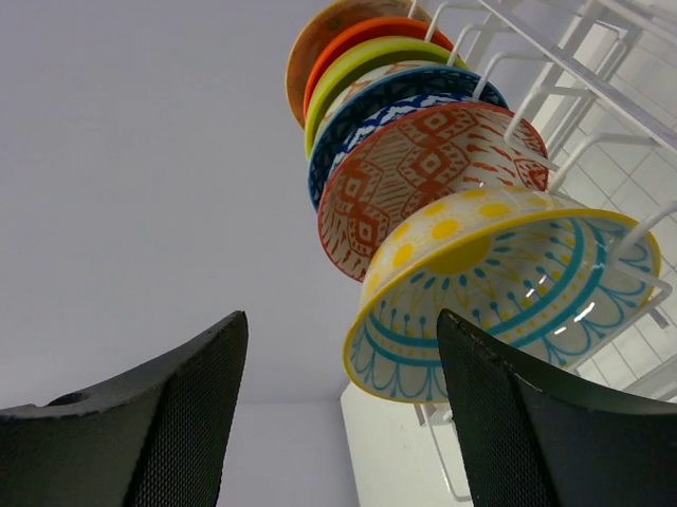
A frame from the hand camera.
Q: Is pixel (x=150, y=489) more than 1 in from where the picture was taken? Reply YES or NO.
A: YES
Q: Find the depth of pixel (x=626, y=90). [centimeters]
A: 39.4 cm
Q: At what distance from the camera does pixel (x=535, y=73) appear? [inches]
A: 21.1 in
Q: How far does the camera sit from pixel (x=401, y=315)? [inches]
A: 8.1 in
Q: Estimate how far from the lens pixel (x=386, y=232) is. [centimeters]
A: 26.0 cm
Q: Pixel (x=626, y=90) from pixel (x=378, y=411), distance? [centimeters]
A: 74.8 cm
